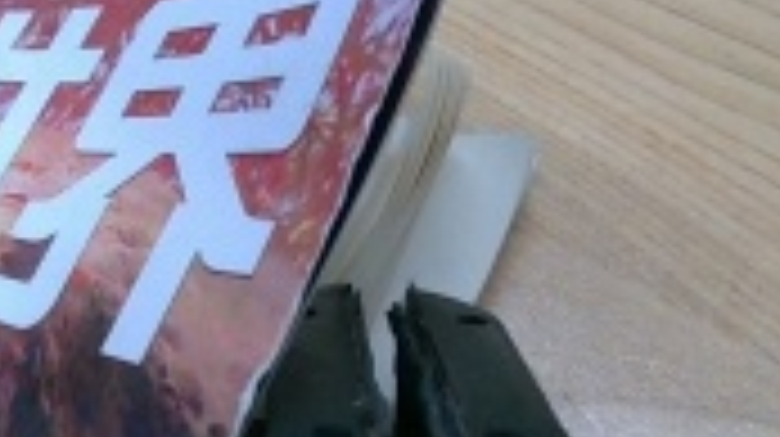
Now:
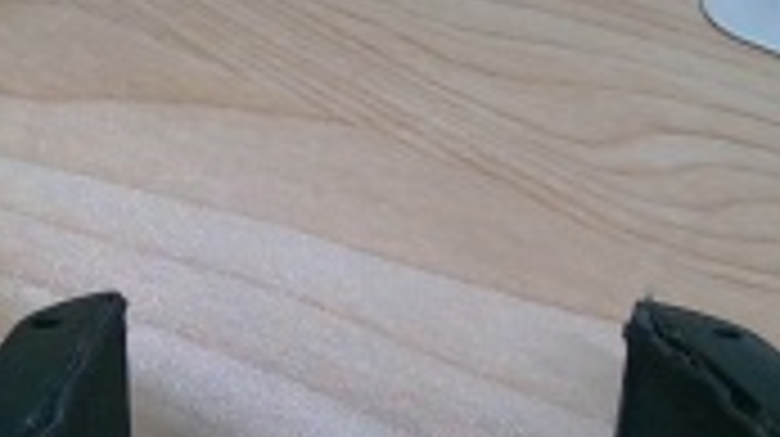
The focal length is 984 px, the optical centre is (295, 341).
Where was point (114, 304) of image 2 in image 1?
on the gripper
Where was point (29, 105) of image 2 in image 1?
hidden
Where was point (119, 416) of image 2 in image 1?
on the gripper
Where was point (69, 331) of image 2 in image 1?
on the gripper
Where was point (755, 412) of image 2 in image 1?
on the gripper
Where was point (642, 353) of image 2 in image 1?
on the gripper
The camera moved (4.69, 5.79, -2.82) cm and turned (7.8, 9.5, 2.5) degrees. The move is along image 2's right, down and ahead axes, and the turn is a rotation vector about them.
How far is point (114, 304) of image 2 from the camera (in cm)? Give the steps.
In image 1: it moves with the camera, so can't triangulate
Estimated depth ~ 9.2 cm
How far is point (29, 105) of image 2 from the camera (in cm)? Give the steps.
In image 1: hidden, so can't triangulate
Estimated depth ~ 14.4 cm
